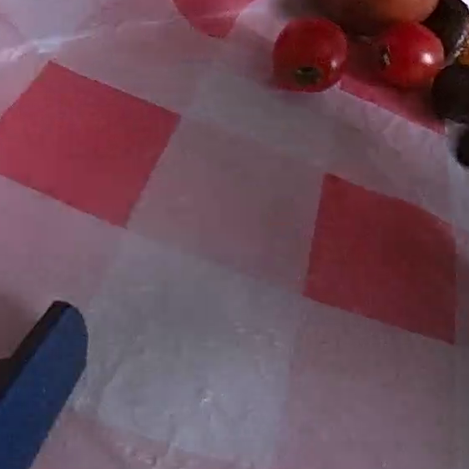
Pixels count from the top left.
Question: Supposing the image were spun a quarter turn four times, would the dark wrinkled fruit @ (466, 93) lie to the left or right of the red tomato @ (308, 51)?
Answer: right

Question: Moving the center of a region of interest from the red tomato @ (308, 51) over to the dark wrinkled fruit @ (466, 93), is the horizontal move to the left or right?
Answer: right

